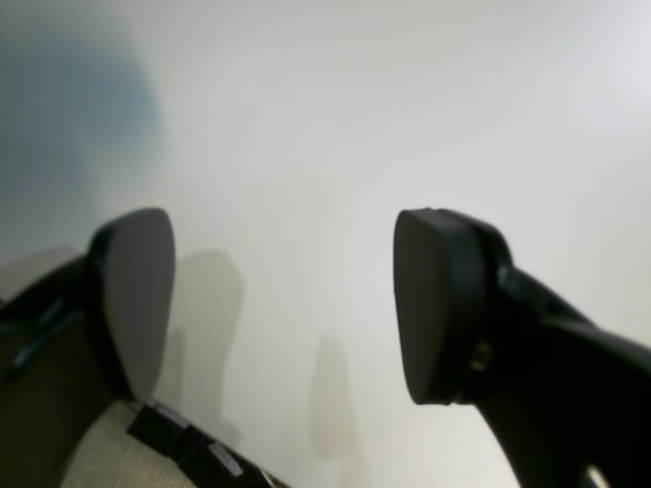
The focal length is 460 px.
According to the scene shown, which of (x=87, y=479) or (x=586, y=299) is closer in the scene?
(x=586, y=299)

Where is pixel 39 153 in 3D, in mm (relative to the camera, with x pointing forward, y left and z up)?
(182, 119, 38)

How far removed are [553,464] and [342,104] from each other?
0.169m

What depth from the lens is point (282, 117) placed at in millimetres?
202

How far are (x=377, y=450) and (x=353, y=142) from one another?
135 mm

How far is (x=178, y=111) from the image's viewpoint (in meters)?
0.195

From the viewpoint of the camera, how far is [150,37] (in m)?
0.197

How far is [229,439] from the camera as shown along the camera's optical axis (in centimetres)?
18.2

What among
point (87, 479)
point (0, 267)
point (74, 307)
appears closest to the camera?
point (74, 307)

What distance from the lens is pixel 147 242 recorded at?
0.099m

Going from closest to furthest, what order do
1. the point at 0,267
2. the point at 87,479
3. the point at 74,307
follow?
1. the point at 74,307
2. the point at 0,267
3. the point at 87,479

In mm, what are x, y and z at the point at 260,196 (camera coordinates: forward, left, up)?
(196, 29, 20)

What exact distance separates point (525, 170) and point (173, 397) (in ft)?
0.612

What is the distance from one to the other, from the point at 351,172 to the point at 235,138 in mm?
53

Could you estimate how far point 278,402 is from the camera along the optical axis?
18.7 cm

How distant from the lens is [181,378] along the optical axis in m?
0.181

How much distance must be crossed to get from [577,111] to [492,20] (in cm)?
5.9

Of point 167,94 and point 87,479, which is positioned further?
point 87,479

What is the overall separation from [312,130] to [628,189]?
0.153m

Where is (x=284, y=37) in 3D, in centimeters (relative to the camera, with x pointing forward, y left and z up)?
(20.7, 1.9, 9.2)

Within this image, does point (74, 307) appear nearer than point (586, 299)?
Yes

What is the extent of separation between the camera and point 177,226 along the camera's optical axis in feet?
0.617

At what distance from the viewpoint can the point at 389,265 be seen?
20.2 centimetres
